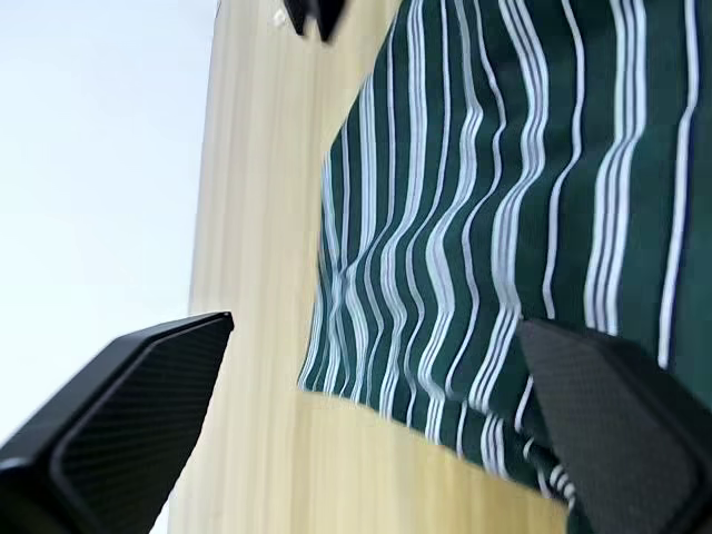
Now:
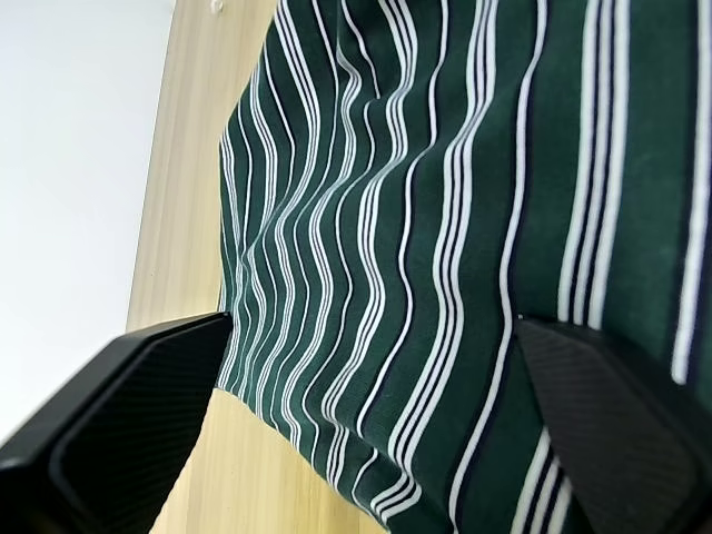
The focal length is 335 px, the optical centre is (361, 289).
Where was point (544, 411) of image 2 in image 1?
on the gripper
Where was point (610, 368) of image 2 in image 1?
on the gripper
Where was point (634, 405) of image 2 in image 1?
on the gripper
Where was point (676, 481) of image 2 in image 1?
on the gripper
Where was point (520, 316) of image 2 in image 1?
on the gripper
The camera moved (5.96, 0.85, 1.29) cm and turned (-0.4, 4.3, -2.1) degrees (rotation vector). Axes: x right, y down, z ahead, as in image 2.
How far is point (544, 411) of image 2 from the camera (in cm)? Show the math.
Same point in image 1: it moves with the camera, so can't triangulate
Depth ≈ 7.1 cm
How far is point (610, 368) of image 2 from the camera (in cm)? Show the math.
Same point in image 1: it moves with the camera, so can't triangulate
Depth ≈ 5.5 cm
